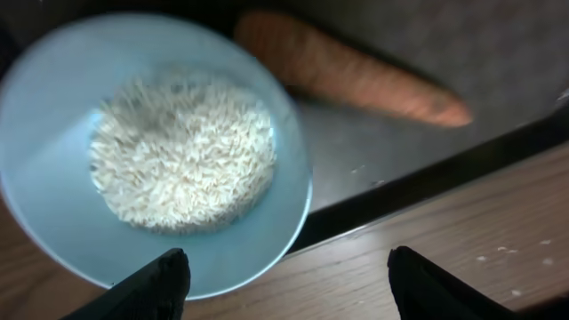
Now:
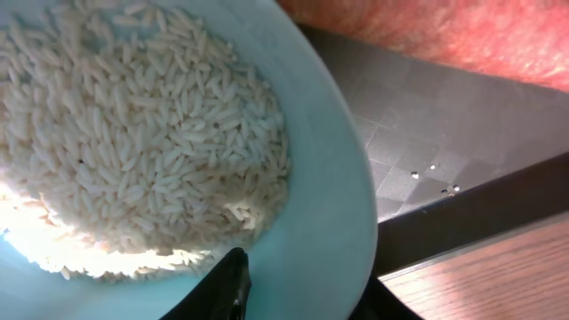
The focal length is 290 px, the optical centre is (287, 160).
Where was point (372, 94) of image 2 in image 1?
[324, 120]
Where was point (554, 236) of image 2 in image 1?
[454, 221]
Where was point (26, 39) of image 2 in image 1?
[141, 85]
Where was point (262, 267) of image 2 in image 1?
[258, 220]
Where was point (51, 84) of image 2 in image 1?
[149, 107]
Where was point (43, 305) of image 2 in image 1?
[119, 243]
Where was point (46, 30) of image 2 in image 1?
[152, 81]
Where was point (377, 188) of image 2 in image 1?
[331, 181]
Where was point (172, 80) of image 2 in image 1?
[214, 108]
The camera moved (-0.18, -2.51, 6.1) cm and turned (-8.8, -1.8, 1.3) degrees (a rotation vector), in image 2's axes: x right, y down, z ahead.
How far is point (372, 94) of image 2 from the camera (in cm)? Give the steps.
Same point in image 1: (324, 120)
Lens distortion: small
Without the rotation = (324, 120) rotated by (8.8, 1.8, -1.3) degrees = (333, 72)
Shift in x = 333 - 372 = -39 px
Pixels from centre = 333 - 287 = 46 px
Depth = (focal length · move right - pixels from centre · move ahead) / shift = (290 · (-0.18) - 46 · 6.1) / (-39) = (-52.2 - 280.6) / (-39) = -332.8 / (-39) = 8.5 cm
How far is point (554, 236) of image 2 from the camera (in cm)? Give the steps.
Same point in image 1: (454, 221)
Lens distortion: small
Without the rotation = (454, 221) rotated by (8.8, 1.8, -1.3) degrees = (464, 172)
Shift in x = 464 - 554 = -90 px
Pixels from centre = 464 - 287 = 177 px
Depth = (focal length · move right - pixels from centre · move ahead) / shift = (290 · (-0.18) - 177 · 6.1) / (-90) = (-52.2 - 1079.7) / (-90) = -1131.9 / (-90) = 12.6 cm
